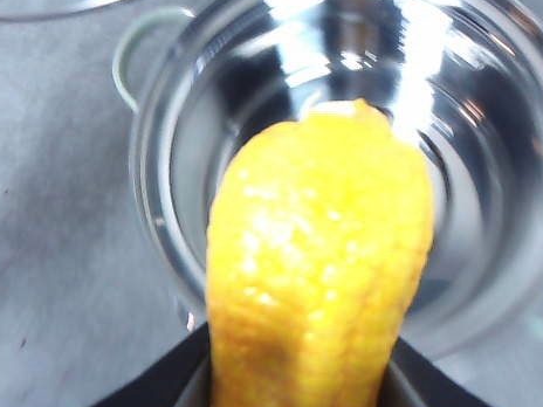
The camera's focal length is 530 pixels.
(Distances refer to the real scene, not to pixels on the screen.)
A straight line from the spot at pixel column 339, row 377 to the spot at pixel column 109, row 372 would be 34.8 centimetres long.
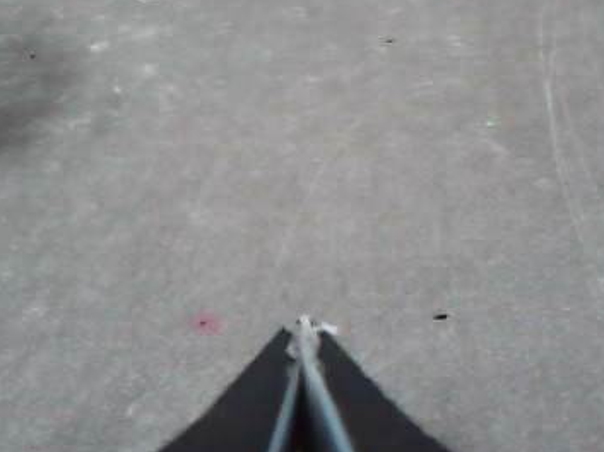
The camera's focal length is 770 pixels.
A straight line from the spot at pixel column 36, row 230 to the spot at pixel column 276, row 125 would be 13.2 centimetres long.
